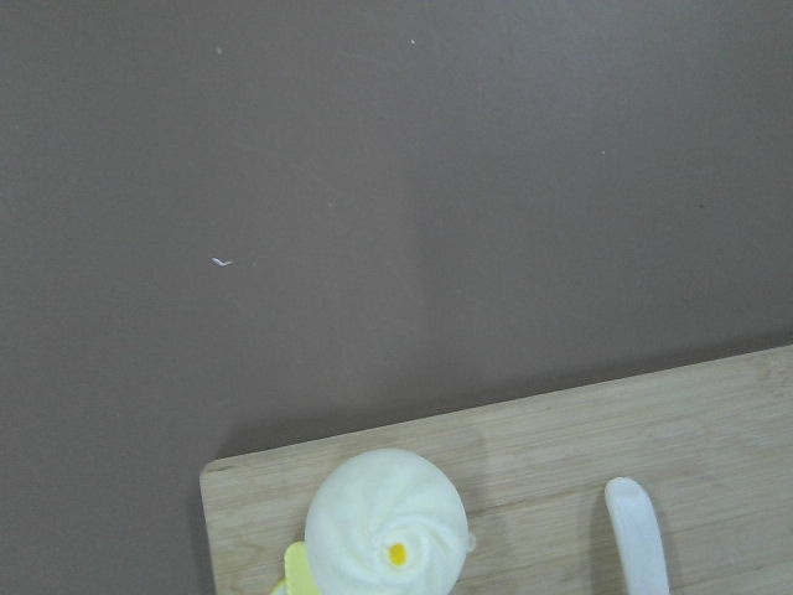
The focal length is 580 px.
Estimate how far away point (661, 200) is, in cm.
26.8
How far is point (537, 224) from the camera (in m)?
0.26
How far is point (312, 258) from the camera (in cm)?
25.0
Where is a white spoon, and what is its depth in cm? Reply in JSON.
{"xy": [635, 523], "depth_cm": 22.6}
